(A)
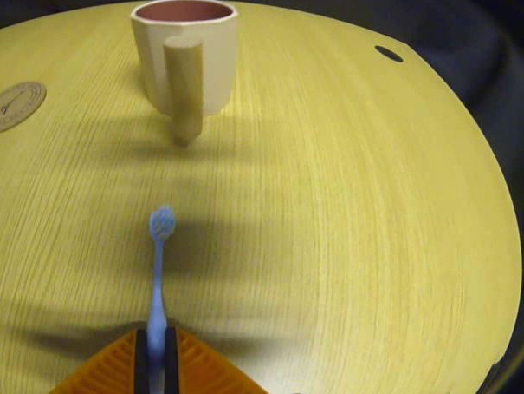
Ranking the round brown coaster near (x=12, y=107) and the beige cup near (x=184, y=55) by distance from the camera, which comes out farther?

round brown coaster

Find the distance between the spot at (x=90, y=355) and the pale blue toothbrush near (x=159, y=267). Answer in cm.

7.8

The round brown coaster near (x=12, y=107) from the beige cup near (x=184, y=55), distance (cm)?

23.5

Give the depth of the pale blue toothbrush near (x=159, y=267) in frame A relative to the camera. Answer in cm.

15.3

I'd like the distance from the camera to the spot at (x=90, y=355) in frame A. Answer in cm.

11.6

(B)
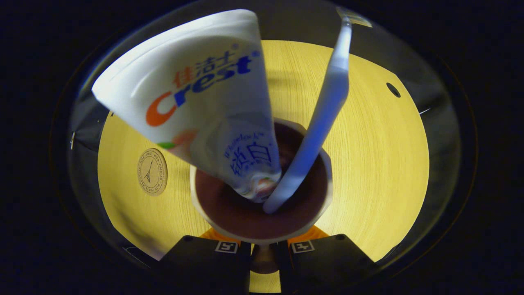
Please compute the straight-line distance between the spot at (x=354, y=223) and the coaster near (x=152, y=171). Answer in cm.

34.1

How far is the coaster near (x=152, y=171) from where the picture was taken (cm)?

16.2

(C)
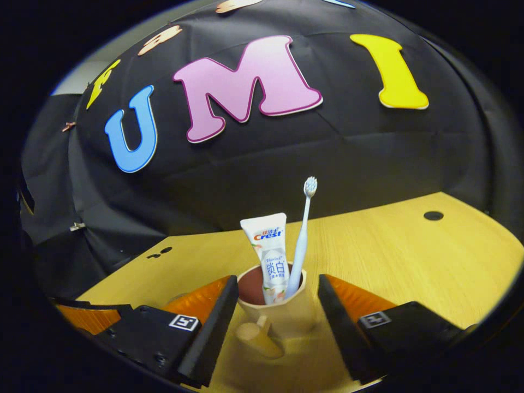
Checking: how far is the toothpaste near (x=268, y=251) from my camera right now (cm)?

16.4

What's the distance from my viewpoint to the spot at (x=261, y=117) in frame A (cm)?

23.8

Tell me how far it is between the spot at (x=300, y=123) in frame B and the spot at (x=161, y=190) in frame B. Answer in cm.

24.1

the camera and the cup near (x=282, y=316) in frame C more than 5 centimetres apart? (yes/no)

Yes

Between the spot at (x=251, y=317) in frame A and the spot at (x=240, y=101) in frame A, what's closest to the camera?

spot at (x=251, y=317) in frame A

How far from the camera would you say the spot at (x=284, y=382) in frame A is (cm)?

13.8

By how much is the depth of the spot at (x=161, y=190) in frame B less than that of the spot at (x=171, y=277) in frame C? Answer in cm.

19.0

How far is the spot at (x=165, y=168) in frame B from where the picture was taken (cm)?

16.2

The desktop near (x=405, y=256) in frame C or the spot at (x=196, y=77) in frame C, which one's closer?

desktop near (x=405, y=256) in frame C

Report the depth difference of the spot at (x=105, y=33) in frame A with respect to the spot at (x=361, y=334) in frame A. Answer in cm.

13.1

